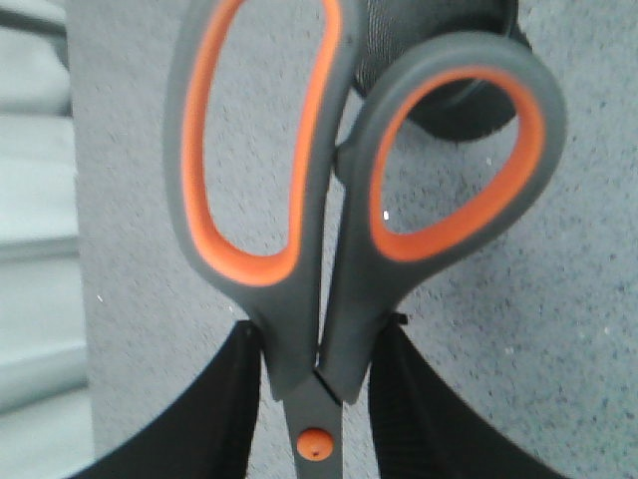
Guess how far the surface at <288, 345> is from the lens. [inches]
4.4
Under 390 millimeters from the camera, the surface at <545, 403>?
yep
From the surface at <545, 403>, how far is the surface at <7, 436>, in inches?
16.7
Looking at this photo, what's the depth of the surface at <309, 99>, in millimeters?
97
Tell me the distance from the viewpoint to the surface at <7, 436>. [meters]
0.418
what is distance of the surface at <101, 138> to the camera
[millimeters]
501
